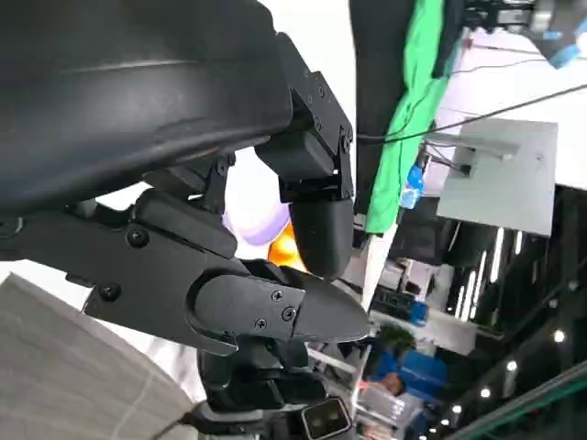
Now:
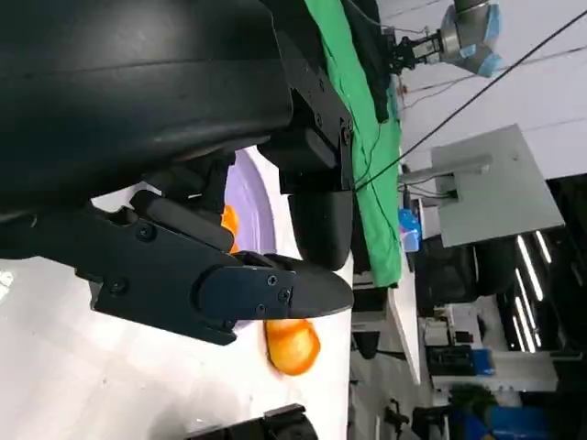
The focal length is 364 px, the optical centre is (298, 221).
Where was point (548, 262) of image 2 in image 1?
[516, 253]
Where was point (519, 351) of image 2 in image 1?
[452, 316]
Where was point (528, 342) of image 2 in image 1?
[464, 311]
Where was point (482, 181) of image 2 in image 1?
[499, 167]
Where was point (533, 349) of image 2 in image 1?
[465, 318]
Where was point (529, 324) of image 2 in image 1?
[473, 297]
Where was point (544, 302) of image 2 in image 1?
[494, 284]
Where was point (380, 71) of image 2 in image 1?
[456, 24]
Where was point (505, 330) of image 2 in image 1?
[450, 295]
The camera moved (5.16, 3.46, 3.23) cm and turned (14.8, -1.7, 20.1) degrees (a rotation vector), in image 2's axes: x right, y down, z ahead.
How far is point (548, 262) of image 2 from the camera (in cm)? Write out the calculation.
Same point in image 1: (516, 253)
Lens distortion: small
With the camera's turn undone = (516, 253) rotated by (-14.8, 1.7, -20.1) degrees = (552, 266)
Disparity in x = 552 - 548 = 4 px, too small to triangulate
Depth by eye ≈ 429.2 cm
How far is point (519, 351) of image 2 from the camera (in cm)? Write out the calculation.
Same point in image 1: (452, 316)
Lens distortion: small
With the camera's turn undone = (452, 316) rotated by (-14.8, 1.7, -20.1) degrees = (522, 356)
Disparity in y = 356 - 351 = 5 px, too small to triangulate
Depth by eye ≈ 435.0 cm
